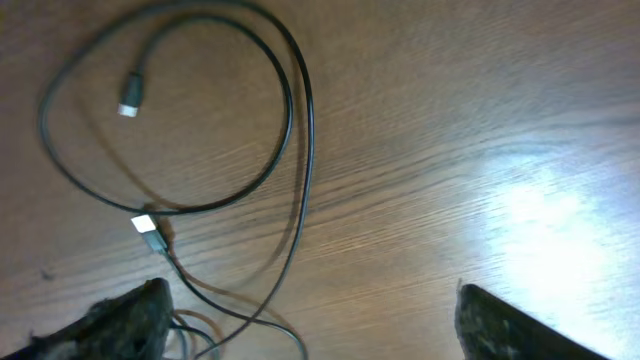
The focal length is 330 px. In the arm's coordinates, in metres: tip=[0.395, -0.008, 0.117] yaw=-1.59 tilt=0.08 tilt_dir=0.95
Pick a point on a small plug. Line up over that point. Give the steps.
Small plug: pixel (132, 93)
Where the gripper would land: (331, 162)
Error right in the picture ≈ -0.125 m
Error up in the picture ≈ 0.044 m
Picture right, in the arm's axes = (cos(yaw), sin(yaw)) = (cos(-1.59), sin(-1.59)) = (-0.019, -1.000)
Picture up, in the arm's axes = (-sin(yaw), cos(yaw)) = (1.000, -0.019)
Move = error right × picture right + error up × picture up = -0.125 × (-0.019, -1.000) + 0.044 × (1.000, -0.019) = (0.046, 0.124) m
Goal = tip + move = (0.395, -0.008) + (0.046, 0.124) = (0.441, 0.116) m
Length of the move = √(0.046² + 0.124²) = 0.132 m
Lined up already (within 0.02 m)? 0.132 ≥ 0.02, so no
